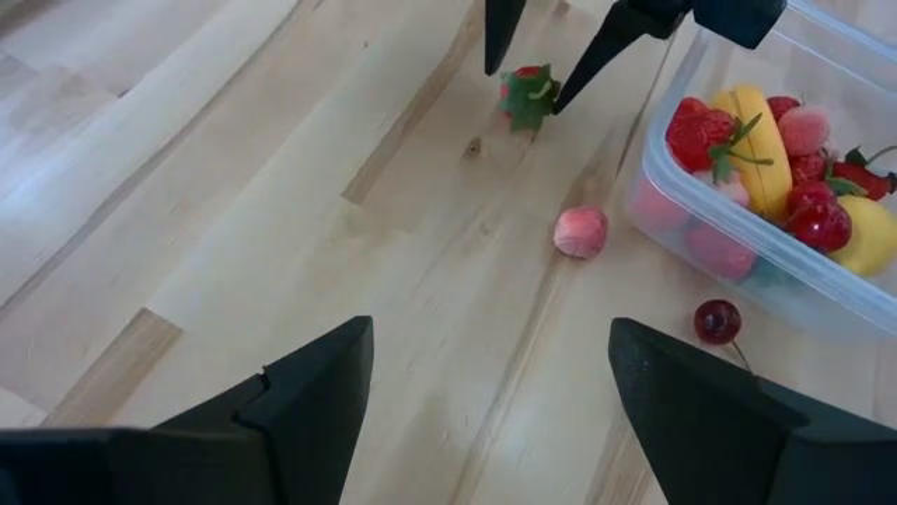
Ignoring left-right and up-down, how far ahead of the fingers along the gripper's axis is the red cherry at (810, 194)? about 137 mm
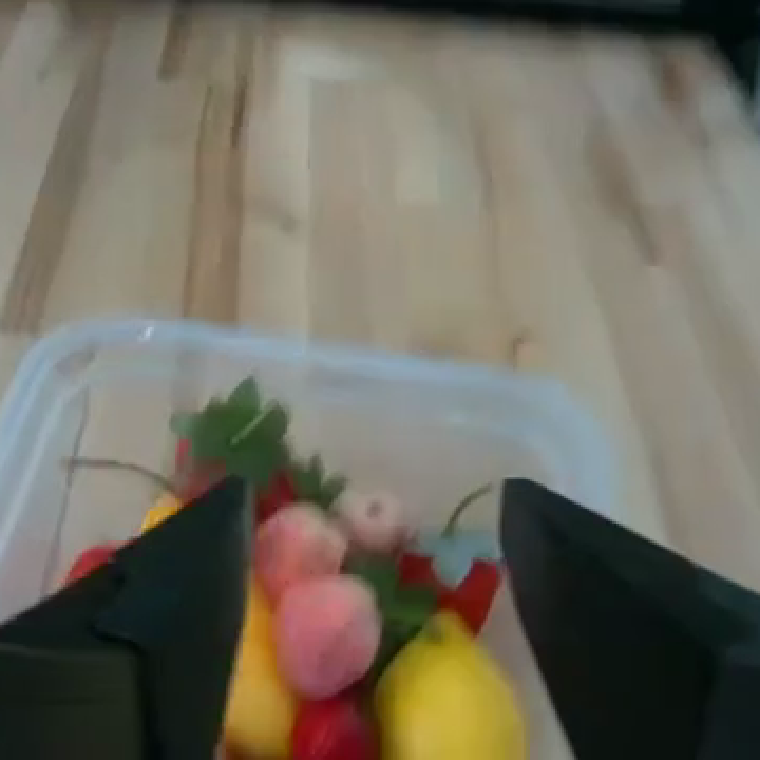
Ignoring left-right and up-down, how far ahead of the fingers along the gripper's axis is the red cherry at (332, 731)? about 32 mm
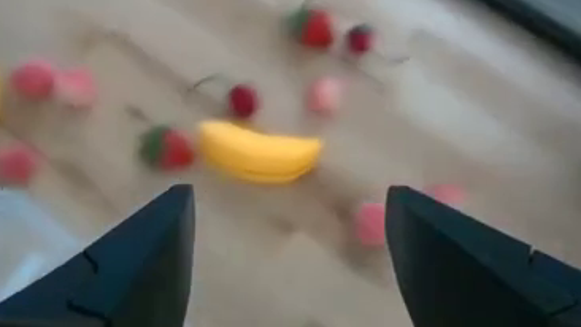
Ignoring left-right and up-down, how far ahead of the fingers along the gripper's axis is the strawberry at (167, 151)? about 245 mm
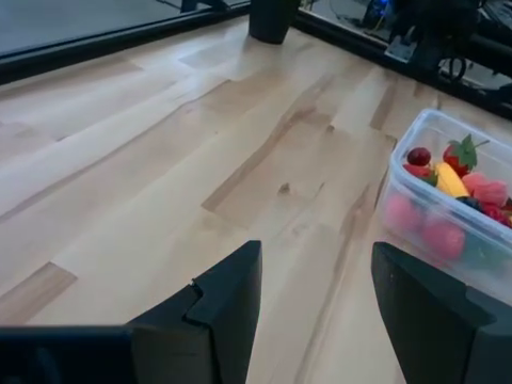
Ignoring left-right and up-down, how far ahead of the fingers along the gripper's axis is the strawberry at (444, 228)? about 144 mm
